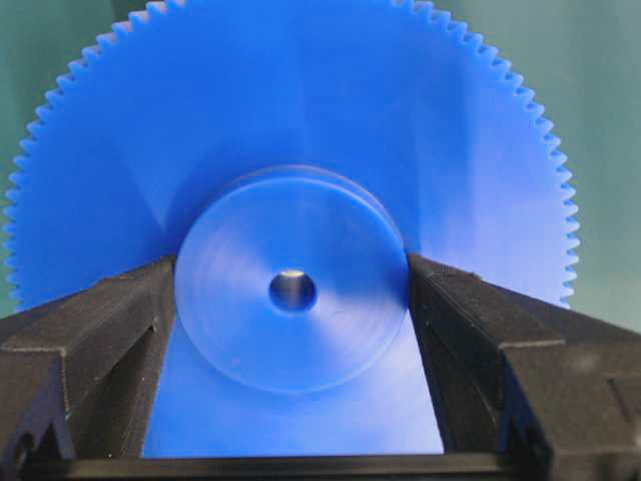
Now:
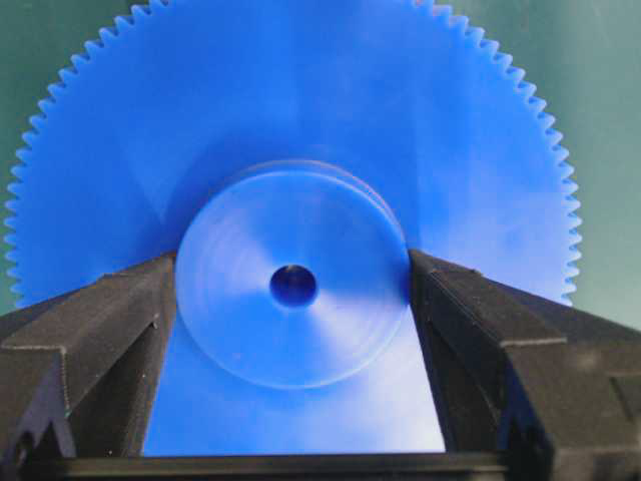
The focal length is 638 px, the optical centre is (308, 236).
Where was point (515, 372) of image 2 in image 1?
on the gripper
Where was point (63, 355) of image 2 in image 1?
on the gripper
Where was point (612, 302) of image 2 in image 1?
hidden
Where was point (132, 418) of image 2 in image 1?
on the gripper
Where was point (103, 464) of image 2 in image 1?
on the gripper
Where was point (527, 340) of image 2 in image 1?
on the gripper
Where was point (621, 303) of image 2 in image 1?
hidden
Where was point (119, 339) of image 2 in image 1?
on the gripper
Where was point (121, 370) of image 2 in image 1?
on the gripper
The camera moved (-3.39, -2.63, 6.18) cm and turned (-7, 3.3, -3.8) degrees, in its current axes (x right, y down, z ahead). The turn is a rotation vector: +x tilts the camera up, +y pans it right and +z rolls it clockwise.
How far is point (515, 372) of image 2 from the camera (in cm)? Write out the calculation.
In image 1: it moves with the camera, so can't triangulate
Depth ≈ 9.8 cm
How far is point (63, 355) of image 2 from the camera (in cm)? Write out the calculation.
In image 1: it moves with the camera, so can't triangulate
Depth ≈ 10.1 cm
